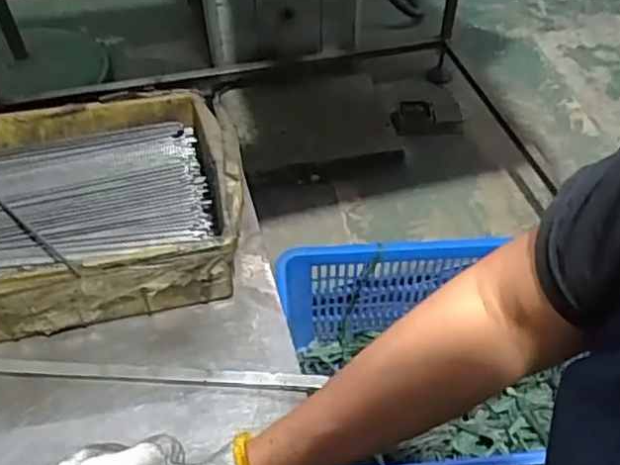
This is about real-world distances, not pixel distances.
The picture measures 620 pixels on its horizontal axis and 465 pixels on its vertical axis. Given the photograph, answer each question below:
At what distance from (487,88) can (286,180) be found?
686 mm

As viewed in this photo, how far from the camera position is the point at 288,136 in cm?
170.9

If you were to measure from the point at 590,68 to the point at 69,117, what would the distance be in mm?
1716

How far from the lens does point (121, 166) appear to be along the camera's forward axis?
1.740ft

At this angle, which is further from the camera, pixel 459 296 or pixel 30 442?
pixel 30 442

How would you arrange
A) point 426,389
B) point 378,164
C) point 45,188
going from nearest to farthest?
point 426,389 < point 45,188 < point 378,164

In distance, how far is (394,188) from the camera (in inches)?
61.91

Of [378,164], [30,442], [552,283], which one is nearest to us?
[552,283]

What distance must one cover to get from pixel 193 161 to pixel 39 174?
119mm

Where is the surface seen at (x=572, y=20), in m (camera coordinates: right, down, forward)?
(0.842, -0.678, 1.991)

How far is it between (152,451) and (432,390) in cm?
16.9

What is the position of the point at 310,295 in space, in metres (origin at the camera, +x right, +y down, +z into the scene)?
(0.005, 0.116, 1.164)

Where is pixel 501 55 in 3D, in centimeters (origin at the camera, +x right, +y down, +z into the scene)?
(58.2, -53.0, 189.0)

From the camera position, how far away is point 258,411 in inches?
17.92

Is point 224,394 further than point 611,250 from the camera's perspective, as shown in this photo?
Yes

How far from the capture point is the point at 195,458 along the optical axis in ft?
1.420

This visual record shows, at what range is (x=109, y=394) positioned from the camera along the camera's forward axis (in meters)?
0.461

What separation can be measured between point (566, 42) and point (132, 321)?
1.831 m

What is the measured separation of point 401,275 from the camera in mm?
1145

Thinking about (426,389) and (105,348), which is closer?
(426,389)

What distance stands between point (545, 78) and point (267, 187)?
35.54 inches

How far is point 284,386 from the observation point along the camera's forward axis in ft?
1.517

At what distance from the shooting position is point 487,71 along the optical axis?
184.2 centimetres
